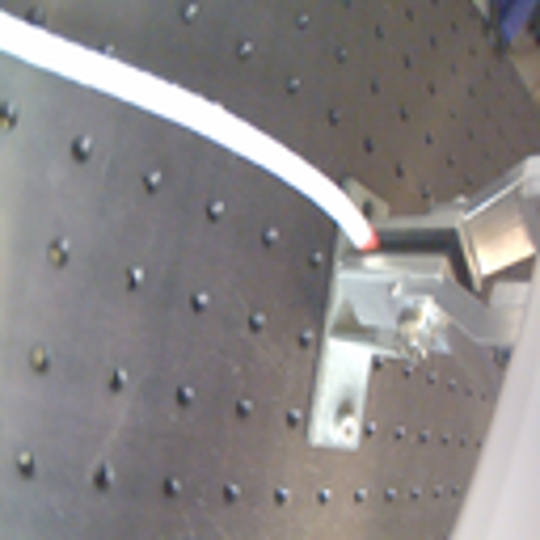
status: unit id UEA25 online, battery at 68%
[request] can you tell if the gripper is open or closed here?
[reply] no, there isn't a clear enough view of the gripper to say if it's open or closed.
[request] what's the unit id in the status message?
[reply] the unit id is UEA25.
[request] Tell me the distance from the viewpoint to the point at 343,369.
[reply] That's 18.1 cm.
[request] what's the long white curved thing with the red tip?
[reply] it looks like a white tube or cable with a bit of red at its end.
[request] What's the camera depth reading for the spot at 116,31?
[reply] It's about 12.7 cm away.
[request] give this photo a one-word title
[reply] workbench
[request] How far is the spot at 132,124 from where the picture was taken?
[reply] Close to 13.1 cm.
